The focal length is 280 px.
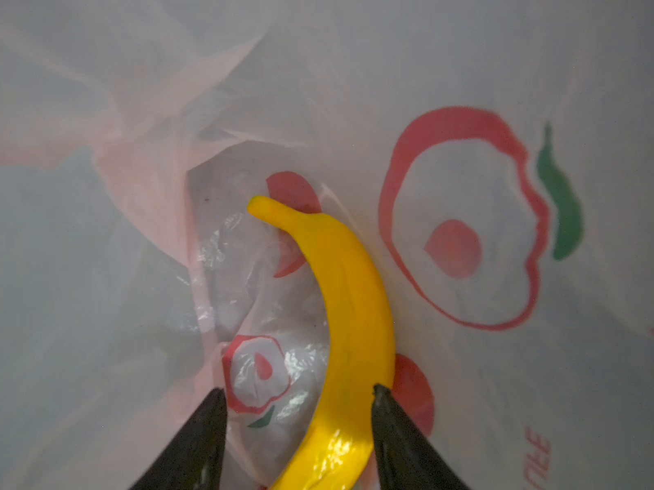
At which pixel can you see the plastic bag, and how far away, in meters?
(620, 305), 0.114 meters

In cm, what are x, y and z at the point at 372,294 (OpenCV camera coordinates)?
(1.9, 2.0, 12.4)

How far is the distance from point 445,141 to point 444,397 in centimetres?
10.9

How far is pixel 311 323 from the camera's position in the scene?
14.4 cm

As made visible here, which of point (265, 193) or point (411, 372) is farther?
point (265, 193)

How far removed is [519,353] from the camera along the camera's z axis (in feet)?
0.398

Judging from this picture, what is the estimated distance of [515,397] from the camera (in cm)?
12.1

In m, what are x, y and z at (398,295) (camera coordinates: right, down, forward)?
(0.033, 0.023, 0.137)

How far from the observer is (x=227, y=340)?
0.159m

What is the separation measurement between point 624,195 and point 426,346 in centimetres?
9.2

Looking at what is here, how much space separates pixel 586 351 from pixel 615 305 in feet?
0.063

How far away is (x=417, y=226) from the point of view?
0.135 m

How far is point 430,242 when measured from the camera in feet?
0.437

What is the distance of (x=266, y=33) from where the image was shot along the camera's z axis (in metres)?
0.168

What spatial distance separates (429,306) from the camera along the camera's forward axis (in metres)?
0.132

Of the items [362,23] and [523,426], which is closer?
[523,426]

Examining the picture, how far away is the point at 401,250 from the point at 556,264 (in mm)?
58
